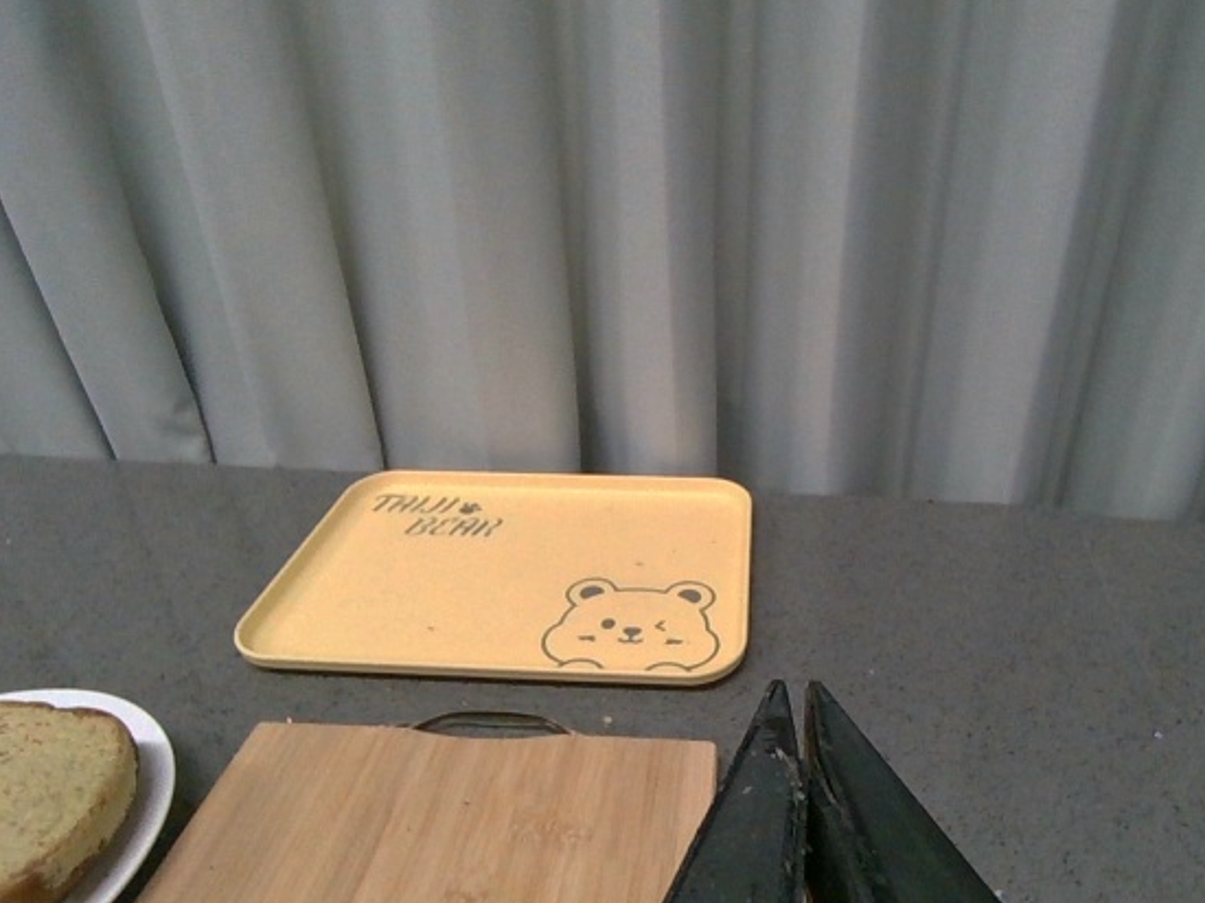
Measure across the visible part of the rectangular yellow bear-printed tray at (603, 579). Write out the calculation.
Actual size ~ 31.4 cm
Opposite edges: (281, 570), (747, 583)
Size in pixels = sqrt((747 - 281)**2 + (583 - 570)**2) = 466 px
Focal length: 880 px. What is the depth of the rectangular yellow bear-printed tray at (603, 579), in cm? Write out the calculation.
Distance from the camera = focal length * actual size / size in pixels = 880 * 31.4 / 466 = 59.3 cm
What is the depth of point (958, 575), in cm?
60.3
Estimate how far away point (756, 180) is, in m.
0.620
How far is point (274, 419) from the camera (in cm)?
69.6
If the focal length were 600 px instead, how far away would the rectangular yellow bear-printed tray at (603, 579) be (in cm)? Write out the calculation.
Distance from the camera = focal length * actual size / size in pixels = 600 * 31.4 / 466 = 40.4 cm
